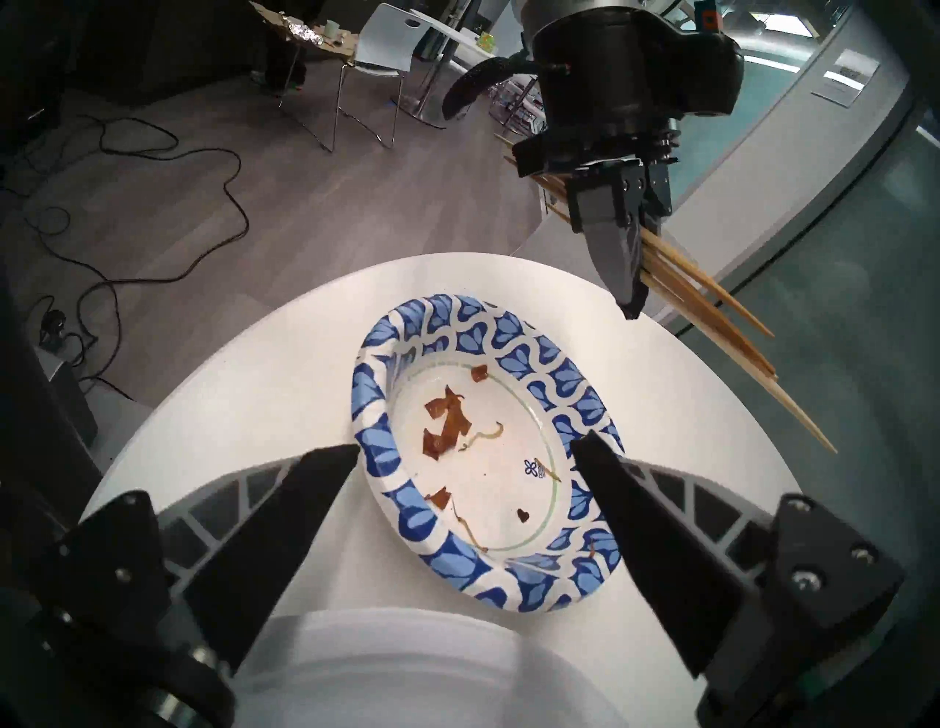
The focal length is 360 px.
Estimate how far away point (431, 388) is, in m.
0.231
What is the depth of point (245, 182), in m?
1.388
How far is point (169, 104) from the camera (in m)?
1.432
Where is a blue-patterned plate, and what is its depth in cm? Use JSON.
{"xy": [520, 537], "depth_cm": 19.8}
